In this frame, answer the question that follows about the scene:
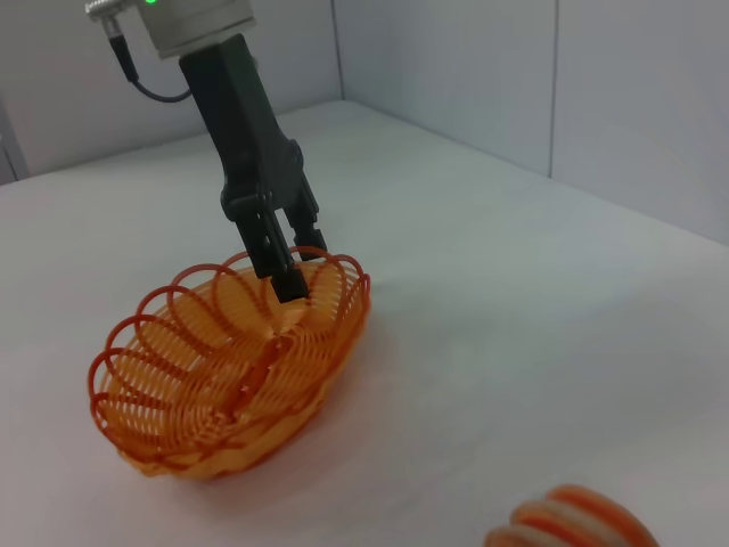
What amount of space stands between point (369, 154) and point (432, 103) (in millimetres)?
88

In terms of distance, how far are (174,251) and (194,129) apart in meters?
0.32

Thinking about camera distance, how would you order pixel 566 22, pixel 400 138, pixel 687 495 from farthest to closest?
pixel 400 138
pixel 566 22
pixel 687 495

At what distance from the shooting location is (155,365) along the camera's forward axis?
0.37 m

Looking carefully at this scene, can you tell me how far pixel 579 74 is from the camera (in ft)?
1.78

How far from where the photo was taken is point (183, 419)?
35.6 cm

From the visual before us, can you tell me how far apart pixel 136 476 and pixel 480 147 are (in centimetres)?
46.8

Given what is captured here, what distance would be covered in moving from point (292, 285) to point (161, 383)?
8.7 cm

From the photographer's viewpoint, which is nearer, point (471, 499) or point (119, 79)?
point (471, 499)

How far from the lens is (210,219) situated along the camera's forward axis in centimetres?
61.9

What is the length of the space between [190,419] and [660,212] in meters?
0.37

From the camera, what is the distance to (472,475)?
322 millimetres

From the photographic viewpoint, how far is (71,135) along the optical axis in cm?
78.0

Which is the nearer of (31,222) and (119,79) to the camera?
(31,222)

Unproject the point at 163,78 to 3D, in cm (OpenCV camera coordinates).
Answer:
(-24.0, -22.7, 80.1)

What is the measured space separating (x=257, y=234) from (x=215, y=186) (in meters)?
0.35

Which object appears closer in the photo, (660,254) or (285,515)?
(285,515)

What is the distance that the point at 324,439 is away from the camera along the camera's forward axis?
13.93 inches

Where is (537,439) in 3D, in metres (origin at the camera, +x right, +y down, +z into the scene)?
(0.080, 0.080, 0.338)

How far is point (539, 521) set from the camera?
0.832 feet

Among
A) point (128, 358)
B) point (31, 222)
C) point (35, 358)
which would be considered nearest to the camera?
point (128, 358)

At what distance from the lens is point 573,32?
533 mm

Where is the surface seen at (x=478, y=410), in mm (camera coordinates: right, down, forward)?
(56, 71, 360)
